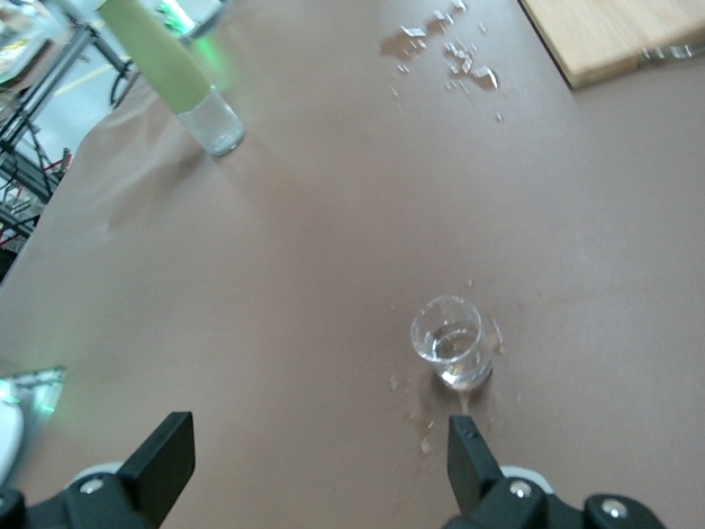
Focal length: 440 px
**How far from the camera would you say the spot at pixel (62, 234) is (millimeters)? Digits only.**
738

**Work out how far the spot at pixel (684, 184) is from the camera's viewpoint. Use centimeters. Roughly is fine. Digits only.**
34

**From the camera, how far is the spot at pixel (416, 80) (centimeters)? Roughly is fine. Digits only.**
57

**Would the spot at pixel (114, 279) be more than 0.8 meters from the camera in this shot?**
no

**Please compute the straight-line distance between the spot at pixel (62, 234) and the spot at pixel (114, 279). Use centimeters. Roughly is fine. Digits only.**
23

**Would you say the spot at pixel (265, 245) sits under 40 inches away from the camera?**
yes

